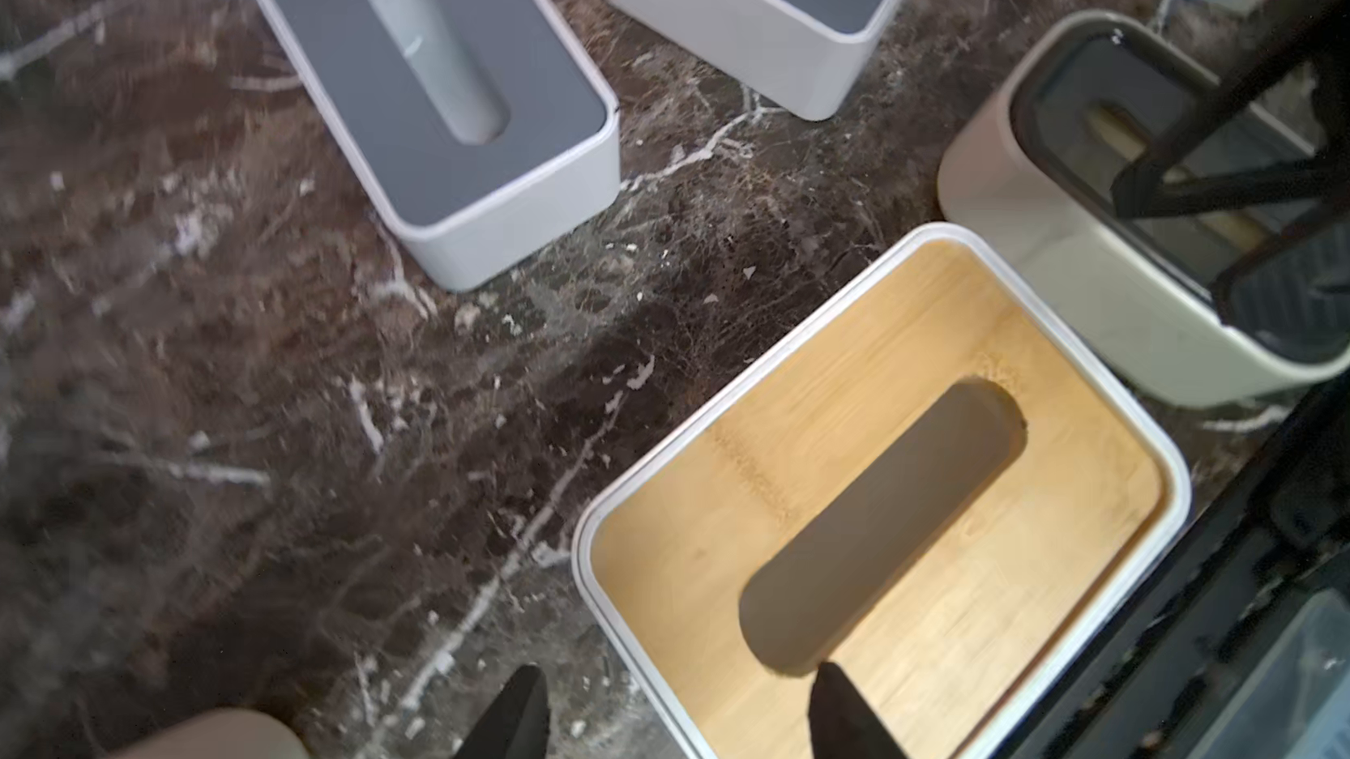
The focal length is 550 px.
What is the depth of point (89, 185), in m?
0.308
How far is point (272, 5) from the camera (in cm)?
28.0
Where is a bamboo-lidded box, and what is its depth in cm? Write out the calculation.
Location: (914, 504)
Edge pixels: (673, 732), (1104, 367)
Size in pixels = √((1104 - 673)² + (732 - 367)²) = 565 px
Actual size ≈ 18.0 cm
Depth = focal length × actual size / size in pixels = 550 × 18.0 / 565 = 17.5 cm
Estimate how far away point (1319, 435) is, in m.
0.307
